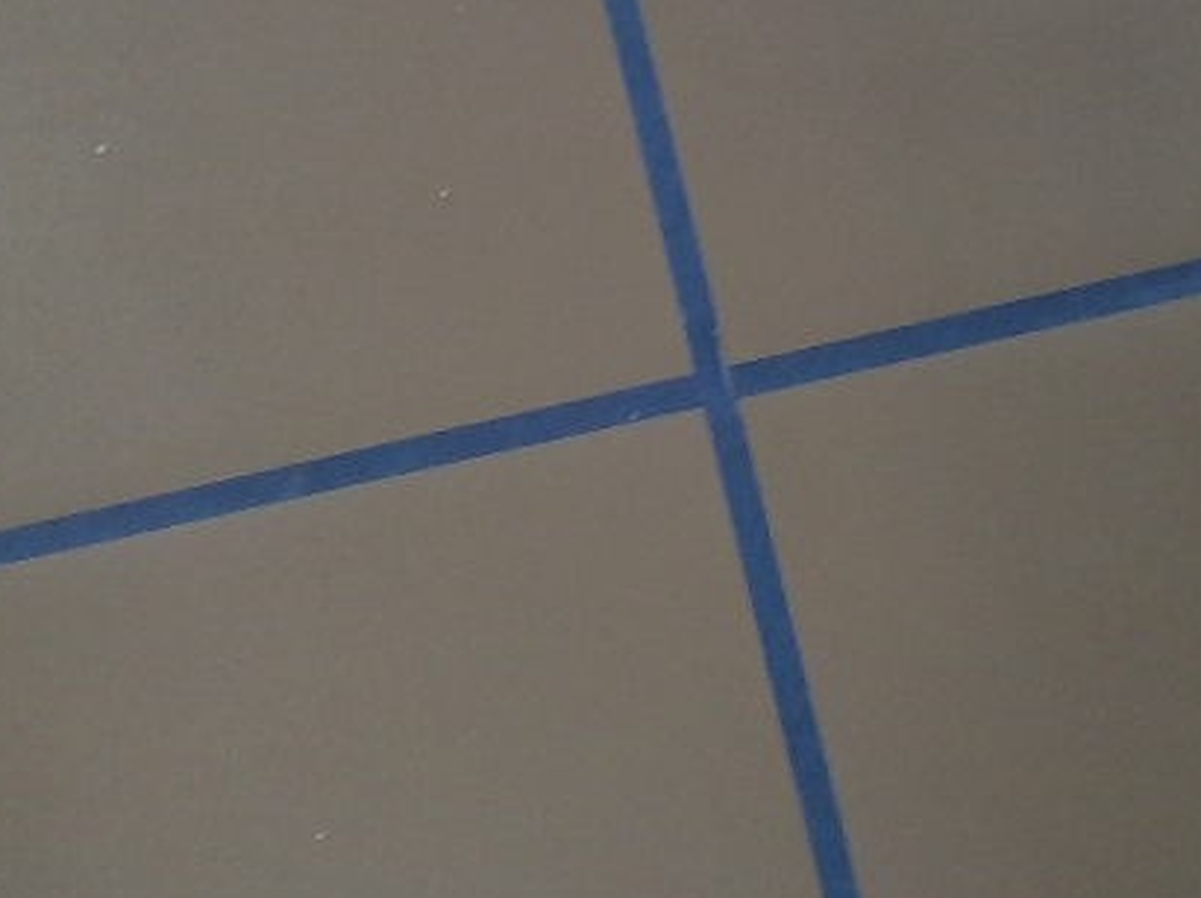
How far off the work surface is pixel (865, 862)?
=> Around 0 mm
